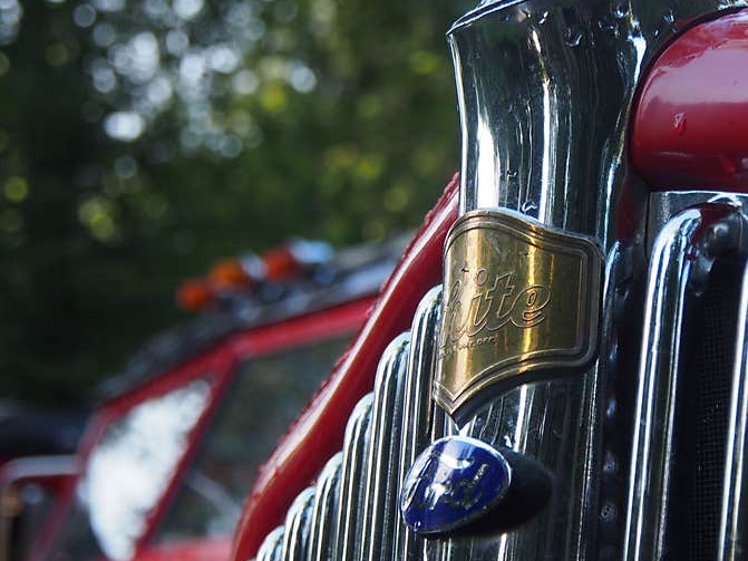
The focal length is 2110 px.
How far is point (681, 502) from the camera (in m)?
1.01
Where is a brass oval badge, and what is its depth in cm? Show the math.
Location: (513, 305)
Edges: (455, 414), (553, 229)
Size in pixels = sqrt((553 - 455)^2 + (414 - 229)^2) = 209 px
True size ≈ 10.1 cm
Depth = focal length * true size / size in pixels = 2110 * 10.1 / 209 = 102.0 cm
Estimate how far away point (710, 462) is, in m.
1.02
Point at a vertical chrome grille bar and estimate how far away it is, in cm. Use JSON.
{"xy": [659, 410], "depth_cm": 100.3}
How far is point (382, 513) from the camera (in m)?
1.12
